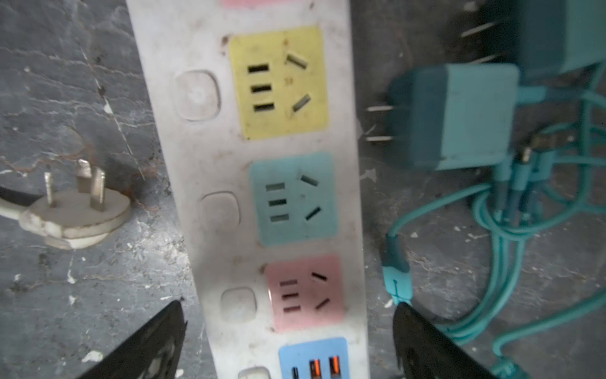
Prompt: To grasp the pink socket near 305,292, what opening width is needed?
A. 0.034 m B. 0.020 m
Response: A

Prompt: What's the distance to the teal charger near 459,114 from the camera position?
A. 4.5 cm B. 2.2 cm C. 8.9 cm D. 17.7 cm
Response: C

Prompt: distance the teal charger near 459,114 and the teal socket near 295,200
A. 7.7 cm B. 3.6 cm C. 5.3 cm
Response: A

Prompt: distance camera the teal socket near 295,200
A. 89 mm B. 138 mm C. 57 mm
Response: A

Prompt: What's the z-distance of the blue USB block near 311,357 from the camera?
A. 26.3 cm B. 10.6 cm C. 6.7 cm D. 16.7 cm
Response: B

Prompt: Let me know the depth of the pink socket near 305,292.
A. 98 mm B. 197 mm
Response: A

